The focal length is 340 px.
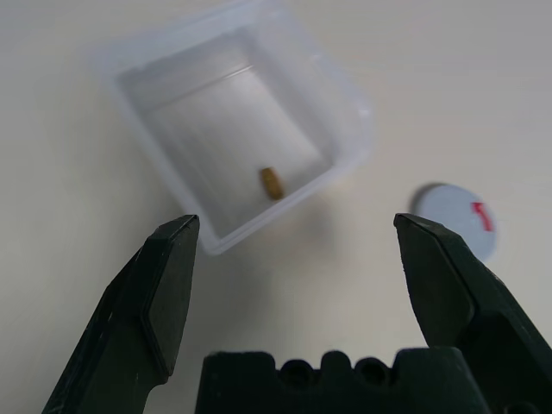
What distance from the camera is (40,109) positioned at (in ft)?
0.69

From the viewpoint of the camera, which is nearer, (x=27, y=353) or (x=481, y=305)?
(x=481, y=305)

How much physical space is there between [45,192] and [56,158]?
0.074ft

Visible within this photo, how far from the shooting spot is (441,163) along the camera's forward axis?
0.24m

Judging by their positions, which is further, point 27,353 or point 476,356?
point 27,353

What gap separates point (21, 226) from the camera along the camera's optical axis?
0.18 meters

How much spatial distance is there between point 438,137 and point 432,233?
17.4 centimetres

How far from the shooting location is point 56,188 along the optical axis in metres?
0.19

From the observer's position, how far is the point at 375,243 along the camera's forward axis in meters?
0.21

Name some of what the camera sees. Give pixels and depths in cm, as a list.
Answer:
- grey cap (454,221): 22.0 cm
- box (216,121): 21.5 cm

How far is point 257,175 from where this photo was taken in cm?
20.6

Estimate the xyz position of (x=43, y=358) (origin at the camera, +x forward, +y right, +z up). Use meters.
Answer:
(0.162, -0.110, -0.073)

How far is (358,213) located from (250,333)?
9.7 cm

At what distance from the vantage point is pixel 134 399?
79mm

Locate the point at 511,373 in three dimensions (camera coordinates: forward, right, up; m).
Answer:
(0.070, 0.050, -0.035)

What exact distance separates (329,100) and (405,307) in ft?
0.45

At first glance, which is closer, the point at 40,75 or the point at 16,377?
the point at 16,377

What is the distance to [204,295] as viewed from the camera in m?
0.18
